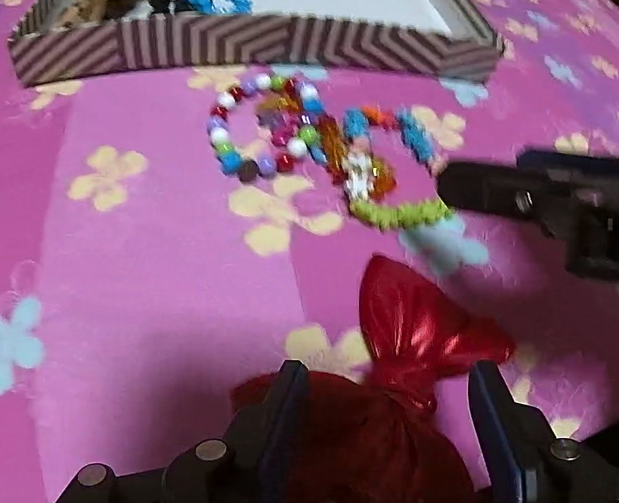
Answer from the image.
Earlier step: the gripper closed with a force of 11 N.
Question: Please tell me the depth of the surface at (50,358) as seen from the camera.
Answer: 14.1 cm.

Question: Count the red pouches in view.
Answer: One

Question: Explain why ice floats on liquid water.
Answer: Ice floats because water expands as it freezes, making ice less dense than liquid water.

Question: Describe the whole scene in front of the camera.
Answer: A shiny red pouch with a gathered neck lies on a pink cloth printed with yellow and blue flowers, close to the black gripper. Beyond it are colorful beaded pieces that look like bracelets. At the top is a shallow box or tray with a striped zigzag pattern and a few items inside.

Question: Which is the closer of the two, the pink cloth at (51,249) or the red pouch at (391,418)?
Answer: The red pouch.

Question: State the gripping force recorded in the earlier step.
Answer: 11 N

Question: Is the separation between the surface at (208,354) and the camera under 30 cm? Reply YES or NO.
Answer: YES.

